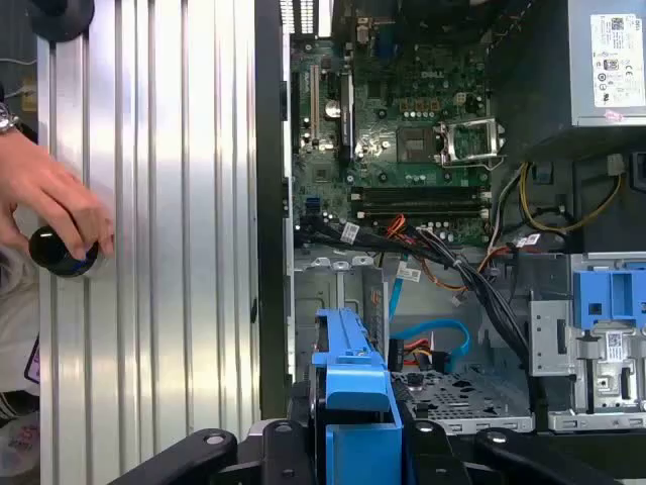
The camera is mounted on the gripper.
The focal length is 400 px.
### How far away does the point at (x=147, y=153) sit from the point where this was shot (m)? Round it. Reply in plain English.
It's 0.48 m away.

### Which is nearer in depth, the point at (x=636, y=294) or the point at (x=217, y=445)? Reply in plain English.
The point at (x=217, y=445) is nearer the lens.

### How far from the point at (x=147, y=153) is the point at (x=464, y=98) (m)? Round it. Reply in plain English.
0.38 m

